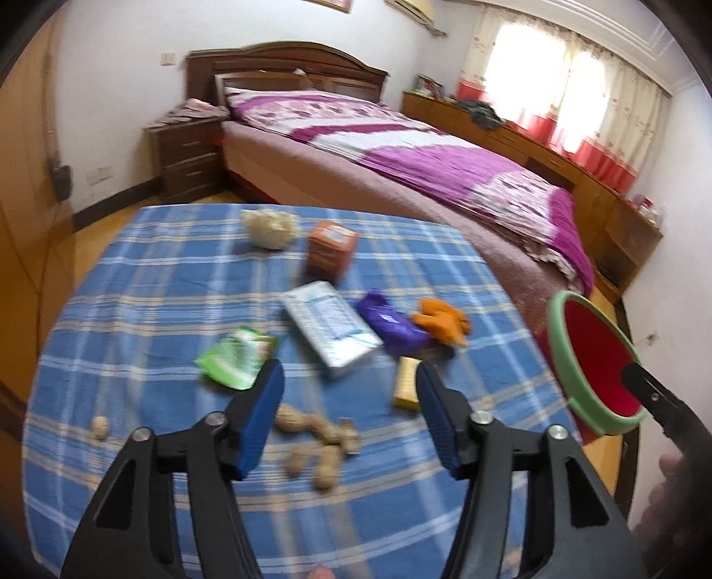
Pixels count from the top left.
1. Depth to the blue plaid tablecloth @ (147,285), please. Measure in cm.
24.0
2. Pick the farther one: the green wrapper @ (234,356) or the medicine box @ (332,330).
medicine box
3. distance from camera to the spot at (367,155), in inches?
37.2
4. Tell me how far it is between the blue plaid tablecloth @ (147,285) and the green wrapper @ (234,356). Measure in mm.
151
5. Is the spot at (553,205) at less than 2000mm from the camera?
yep
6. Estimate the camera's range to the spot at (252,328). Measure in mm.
236
